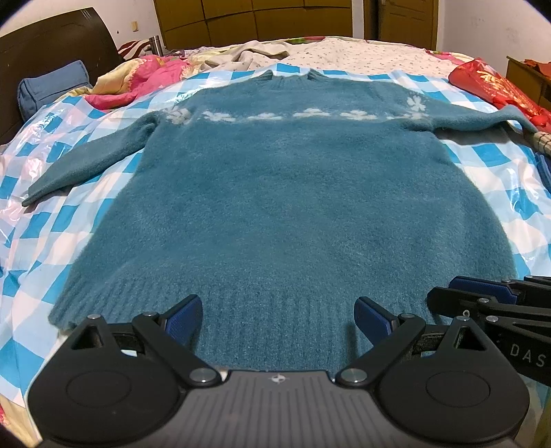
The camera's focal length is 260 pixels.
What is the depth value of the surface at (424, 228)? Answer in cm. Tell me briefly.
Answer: From the lens, the surface at (424, 228) is about 20.5 centimeters away.
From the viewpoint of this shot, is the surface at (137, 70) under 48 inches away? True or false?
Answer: true
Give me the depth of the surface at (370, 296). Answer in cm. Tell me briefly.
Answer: Looking through the camera, the surface at (370, 296) is about 16.9 centimeters away.
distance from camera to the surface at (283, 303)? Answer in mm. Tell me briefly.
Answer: Measured from the camera, the surface at (283, 303) is 170 millimeters away.
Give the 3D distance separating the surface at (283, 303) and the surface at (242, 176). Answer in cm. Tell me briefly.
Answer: From the surface at (283, 303) to the surface at (242, 176) it is 15.1 centimeters.
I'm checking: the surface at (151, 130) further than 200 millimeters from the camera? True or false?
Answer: true
